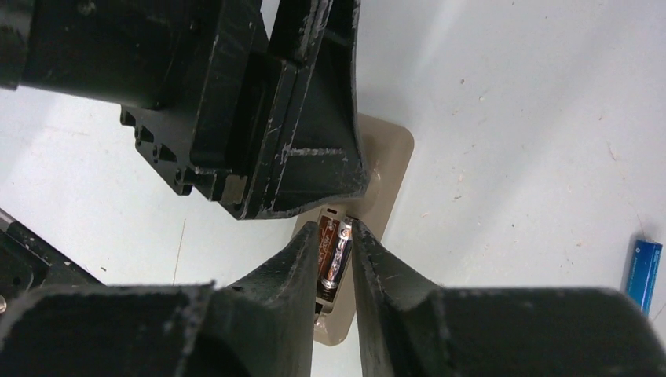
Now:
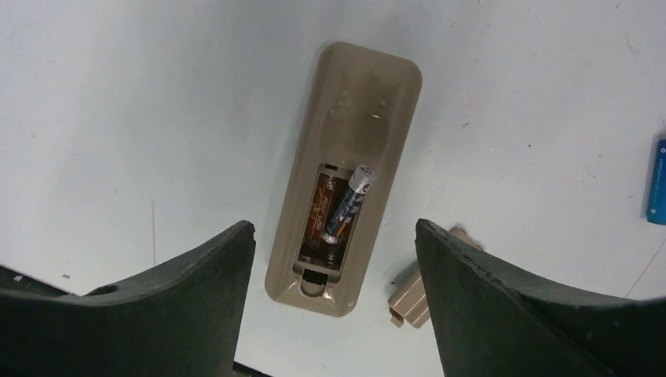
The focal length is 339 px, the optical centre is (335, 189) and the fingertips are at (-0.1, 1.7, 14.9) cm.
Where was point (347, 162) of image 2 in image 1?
[344, 209]
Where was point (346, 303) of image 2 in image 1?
[337, 336]
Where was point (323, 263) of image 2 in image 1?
[320, 294]
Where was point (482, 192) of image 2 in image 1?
[466, 260]
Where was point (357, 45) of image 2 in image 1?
[367, 115]
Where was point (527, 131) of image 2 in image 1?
[512, 212]
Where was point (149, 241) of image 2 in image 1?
[176, 251]
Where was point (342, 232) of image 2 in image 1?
[334, 277]
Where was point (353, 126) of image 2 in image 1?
[351, 179]
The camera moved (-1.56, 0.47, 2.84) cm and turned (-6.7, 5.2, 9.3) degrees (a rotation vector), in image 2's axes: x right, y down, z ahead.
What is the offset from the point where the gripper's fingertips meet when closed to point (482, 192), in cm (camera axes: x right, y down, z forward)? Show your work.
Match in image 1: (466, 260)
Lens distortion: small
With the camera's turn undone = (466, 260) rotated by (6.7, -5.2, -9.3) degrees = (436, 199)
Disparity in x = 436 - 482 = -46 px
Pixels from centre = 436 - 335 = 101 px
Depth = (focal length · move right - pixels from centre · move ahead) / disparity = (339 · (-1.56) - 101 · 2.84) / (-46) = (-528.84 - 286.84) / (-46) = -815.68 / (-46) = 17.7 cm
Right of the camera = (x - centre x) · depth / focal length = (482 - 335) · 17.7 / 339 = 7.7 cm
Down from the camera = (y - centre y) · depth / focal length = (192 - 189) · 17.7 / 339 = 0.2 cm
Offset = (right, down, depth) - fingertips = (7.7, 0.2, 17.7) - (-0.1, 1.7, 14.9) = (7.8, -1.5, 2.8) cm
Is that point where the fingertips would close? no
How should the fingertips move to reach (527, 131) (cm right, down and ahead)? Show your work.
Match in image 1: (512, 212)
Lens distortion: small
With the camera's turn undone = (512, 212) rotated by (6.7, -5.2, -9.3) degrees = (473, 147)
Disparity in x = 473 - 527 = -54 px
Pixels from centre = 473 - 335 = 138 px
Depth = (focal length · move right - pixels from centre · move ahead) / disparity = (339 · (-1.56) - 138 · 2.84) / (-54) = (-528.84 - 391.92) / (-54) = -920.76 / (-54) = 17.1 cm
Right of the camera = (x - centre x) · depth / focal length = (527 - 335) · 17.1 / 339 = 9.7 cm
Down from the camera = (y - centre y) · depth / focal length = (131 - 189) · 17.1 / 339 = -2.9 cm
Offset = (right, down, depth) - fingertips = (9.7, -2.9, 17.1) - (-0.1, 1.7, 14.9) = (9.8, -4.6, 2.2) cm
Is that point where the fingertips would close? no
